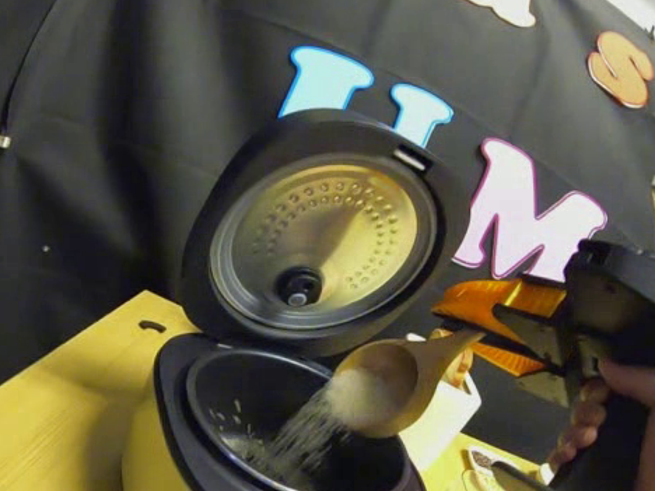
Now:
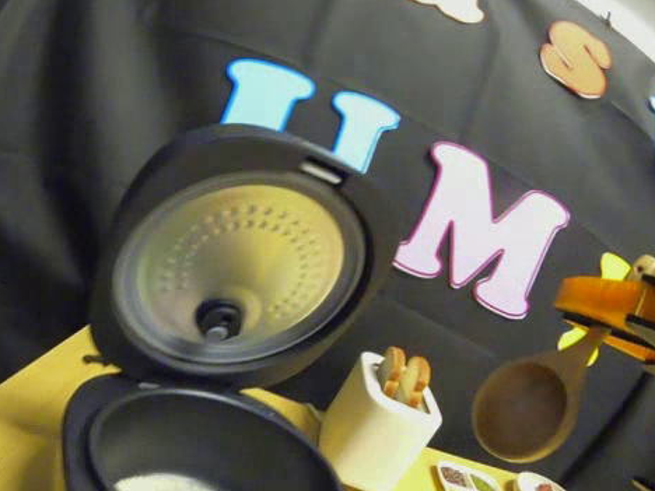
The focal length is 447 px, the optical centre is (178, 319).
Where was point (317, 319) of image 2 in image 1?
[384, 293]
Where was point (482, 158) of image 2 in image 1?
[528, 157]
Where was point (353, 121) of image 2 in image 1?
[409, 112]
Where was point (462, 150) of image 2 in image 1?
[510, 147]
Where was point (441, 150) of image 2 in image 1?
[490, 146]
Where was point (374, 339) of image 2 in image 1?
[416, 322]
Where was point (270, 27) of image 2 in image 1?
[332, 17]
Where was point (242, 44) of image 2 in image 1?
[305, 31]
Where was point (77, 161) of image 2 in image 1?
[141, 134]
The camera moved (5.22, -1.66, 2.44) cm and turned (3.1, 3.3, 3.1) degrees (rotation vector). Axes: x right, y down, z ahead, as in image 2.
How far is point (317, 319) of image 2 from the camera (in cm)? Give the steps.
Match in image 1: (384, 293)
Lens distortion: too large to triangulate
Depth by eye ≈ 40.0 cm
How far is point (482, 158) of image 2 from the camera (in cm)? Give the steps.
Match in image 1: (528, 157)
Lens distortion: too large to triangulate
Depth by eye ≈ 65.8 cm
